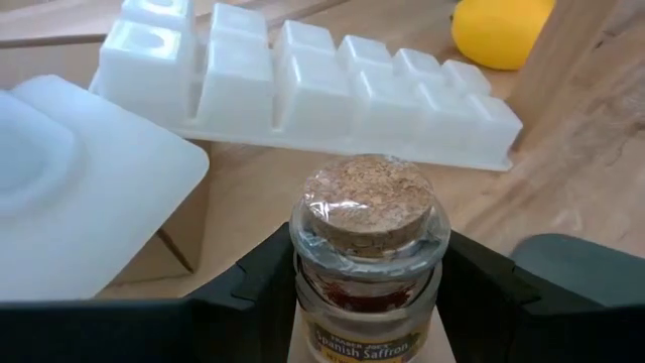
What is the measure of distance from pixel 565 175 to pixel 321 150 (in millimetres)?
120

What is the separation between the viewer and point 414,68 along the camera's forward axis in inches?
5.75

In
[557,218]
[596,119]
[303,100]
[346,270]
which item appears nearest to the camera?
[346,270]

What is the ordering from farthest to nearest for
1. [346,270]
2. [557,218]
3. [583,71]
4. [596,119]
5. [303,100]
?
[583,71], [596,119], [557,218], [303,100], [346,270]

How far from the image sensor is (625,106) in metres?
0.197

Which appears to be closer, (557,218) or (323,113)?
(323,113)

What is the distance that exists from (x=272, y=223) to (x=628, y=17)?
37.6 cm

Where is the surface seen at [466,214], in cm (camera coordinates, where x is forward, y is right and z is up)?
(13.8, 6.0, -1.2)

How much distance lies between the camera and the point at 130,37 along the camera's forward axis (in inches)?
3.81

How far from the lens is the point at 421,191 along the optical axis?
7.3cm

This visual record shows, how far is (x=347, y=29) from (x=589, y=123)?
0.575 ft

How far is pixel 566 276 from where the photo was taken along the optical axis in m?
0.115

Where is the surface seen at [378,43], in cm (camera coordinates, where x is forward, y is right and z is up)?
(15.2, 2.5, 6.6)

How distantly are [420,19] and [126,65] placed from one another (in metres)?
0.258

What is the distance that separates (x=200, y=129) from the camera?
0.111 metres

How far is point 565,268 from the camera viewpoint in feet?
0.385

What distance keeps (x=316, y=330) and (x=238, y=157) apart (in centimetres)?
9.6

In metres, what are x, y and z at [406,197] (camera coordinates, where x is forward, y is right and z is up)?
(0.072, 0.018, -0.003)

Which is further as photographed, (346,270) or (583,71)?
(583,71)

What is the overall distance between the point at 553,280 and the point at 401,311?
0.076 m

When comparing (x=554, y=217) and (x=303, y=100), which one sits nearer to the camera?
(x=303, y=100)

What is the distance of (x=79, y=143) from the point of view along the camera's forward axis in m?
0.071

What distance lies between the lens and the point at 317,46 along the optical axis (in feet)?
0.431
